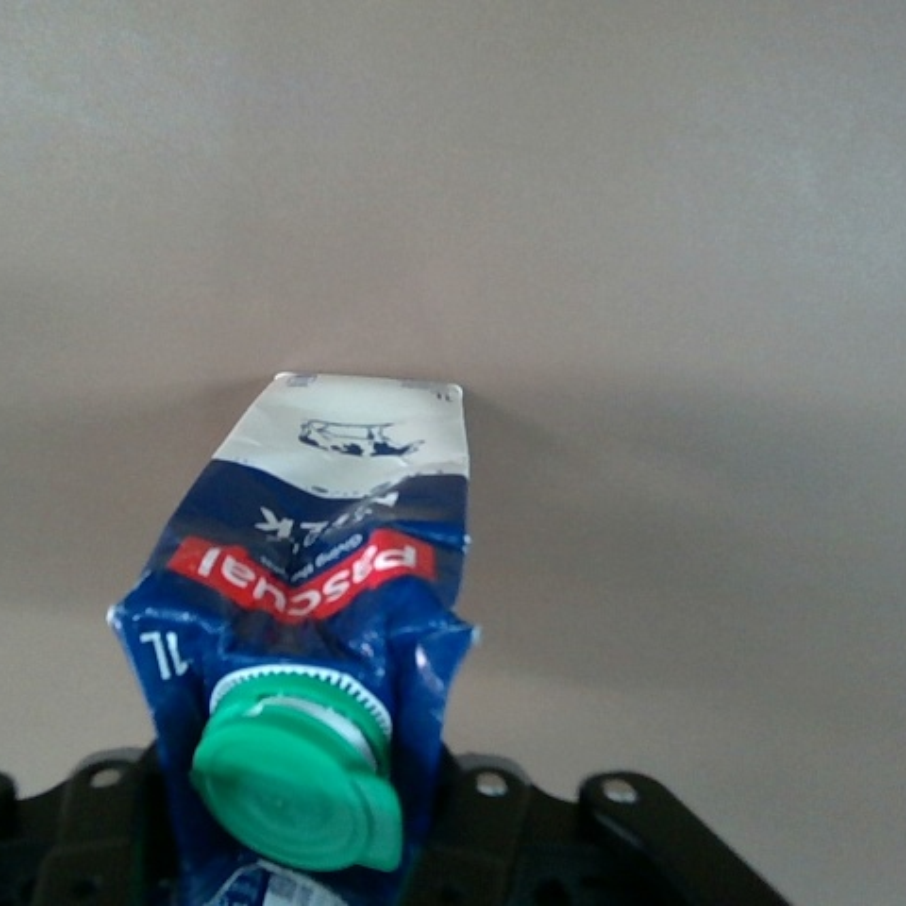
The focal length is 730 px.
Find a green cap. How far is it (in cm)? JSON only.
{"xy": [291, 759], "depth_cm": 10.7}
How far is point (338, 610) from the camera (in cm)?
12.7
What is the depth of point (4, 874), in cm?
10.0
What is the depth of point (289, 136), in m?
0.27
